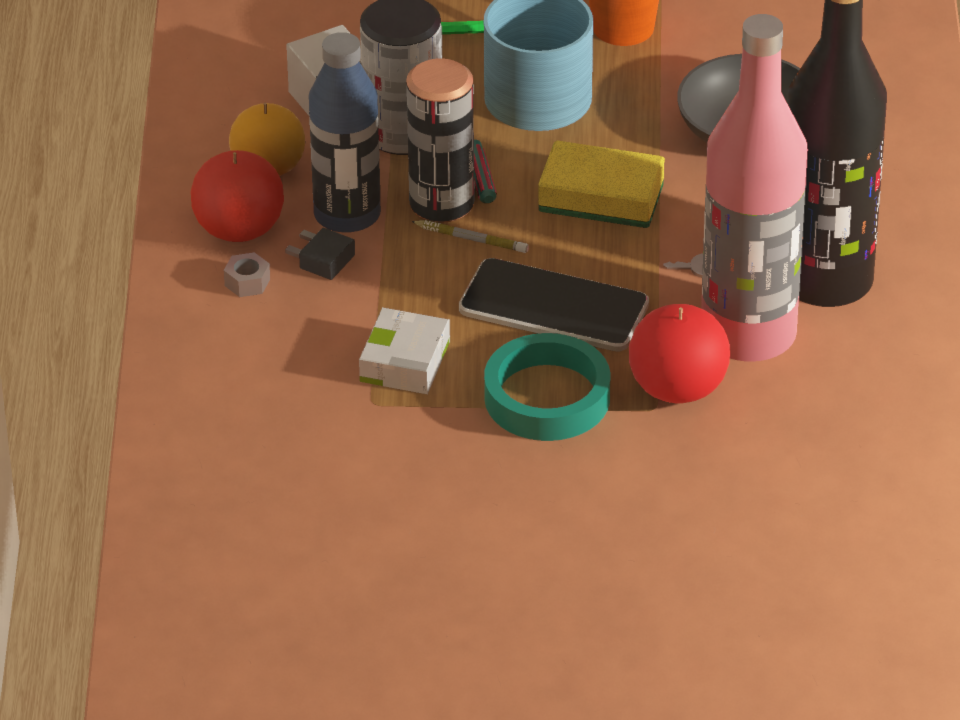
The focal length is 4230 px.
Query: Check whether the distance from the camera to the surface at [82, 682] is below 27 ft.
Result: yes
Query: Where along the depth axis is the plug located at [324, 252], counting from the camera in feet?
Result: Looks like 11.1 ft.
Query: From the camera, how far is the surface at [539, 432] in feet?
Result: The surface at [539, 432] sits about 10.6 ft away.
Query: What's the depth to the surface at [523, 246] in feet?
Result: Its depth is about 11.2 ft.
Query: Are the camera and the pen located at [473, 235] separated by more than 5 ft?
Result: yes
